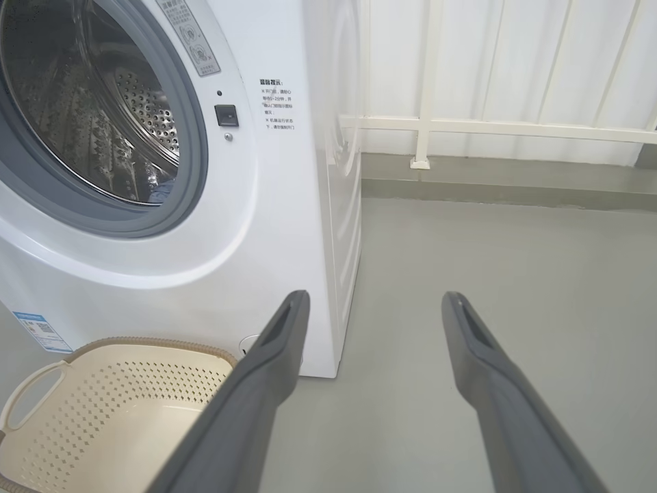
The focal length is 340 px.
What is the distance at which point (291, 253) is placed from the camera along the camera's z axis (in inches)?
16.28

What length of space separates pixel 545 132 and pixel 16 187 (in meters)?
1.21

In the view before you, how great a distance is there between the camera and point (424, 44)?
93.6cm

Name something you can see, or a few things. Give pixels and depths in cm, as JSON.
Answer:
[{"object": "white railing", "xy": [544, 129], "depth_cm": 95.8}]

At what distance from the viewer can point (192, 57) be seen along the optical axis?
12.63 inches

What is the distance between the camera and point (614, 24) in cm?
81.7

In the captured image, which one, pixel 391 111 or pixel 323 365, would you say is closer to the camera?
pixel 323 365

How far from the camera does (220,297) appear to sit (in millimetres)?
483

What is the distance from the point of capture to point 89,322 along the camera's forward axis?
576 millimetres

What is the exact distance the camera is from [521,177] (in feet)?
3.32

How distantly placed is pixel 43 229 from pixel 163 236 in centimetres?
17.8

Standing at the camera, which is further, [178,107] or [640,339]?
[640,339]

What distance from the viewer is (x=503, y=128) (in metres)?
0.97

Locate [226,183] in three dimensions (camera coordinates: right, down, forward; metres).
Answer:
(-0.117, -0.072, 0.394)

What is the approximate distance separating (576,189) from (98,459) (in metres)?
1.27

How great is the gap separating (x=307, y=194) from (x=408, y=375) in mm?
379

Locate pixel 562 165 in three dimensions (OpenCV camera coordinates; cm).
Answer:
(80.6, -28.2, 107.6)

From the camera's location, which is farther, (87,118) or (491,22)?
(491,22)
